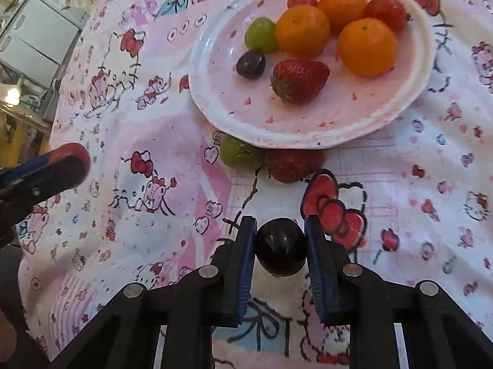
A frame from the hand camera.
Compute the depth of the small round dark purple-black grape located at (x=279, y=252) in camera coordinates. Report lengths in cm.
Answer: 10.1 centimetres
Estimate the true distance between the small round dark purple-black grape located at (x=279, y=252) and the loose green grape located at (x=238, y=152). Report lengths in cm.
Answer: 7.9 centimetres
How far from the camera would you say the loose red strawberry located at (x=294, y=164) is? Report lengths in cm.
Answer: 15.6 centimetres
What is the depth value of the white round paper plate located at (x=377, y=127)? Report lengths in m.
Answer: 0.136 metres
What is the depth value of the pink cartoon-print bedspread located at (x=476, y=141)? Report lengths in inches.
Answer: 4.9 inches
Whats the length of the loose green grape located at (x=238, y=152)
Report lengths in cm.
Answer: 3.2 centimetres
